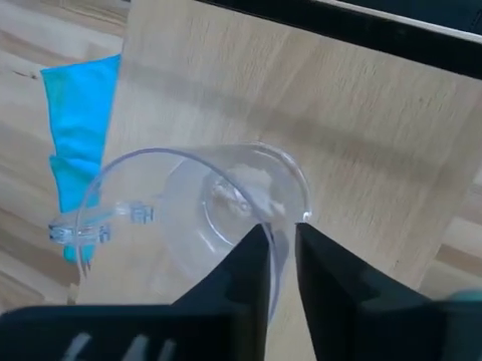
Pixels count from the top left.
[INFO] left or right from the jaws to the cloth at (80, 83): Left
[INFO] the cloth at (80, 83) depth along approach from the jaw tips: 29.0 centimeters
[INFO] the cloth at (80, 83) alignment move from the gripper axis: 21.2 centimeters to the left and 3.0 centimeters up
